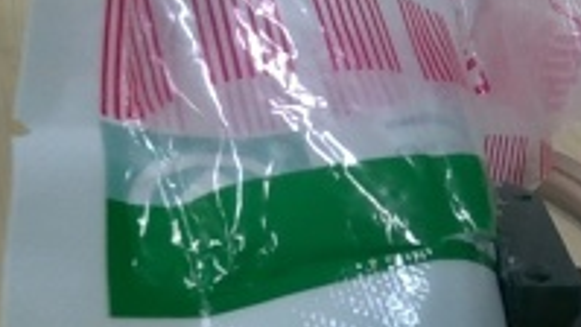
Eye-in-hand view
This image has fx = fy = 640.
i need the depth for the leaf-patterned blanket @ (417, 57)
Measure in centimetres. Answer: I don't see the leaf-patterned blanket anywhere in the frame.
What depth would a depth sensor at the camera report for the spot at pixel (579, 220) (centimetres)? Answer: approximately 13.7 cm
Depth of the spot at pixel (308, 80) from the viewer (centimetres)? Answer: approximately 8.0 cm
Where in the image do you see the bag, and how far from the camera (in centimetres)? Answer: (284, 194), 7.8 cm
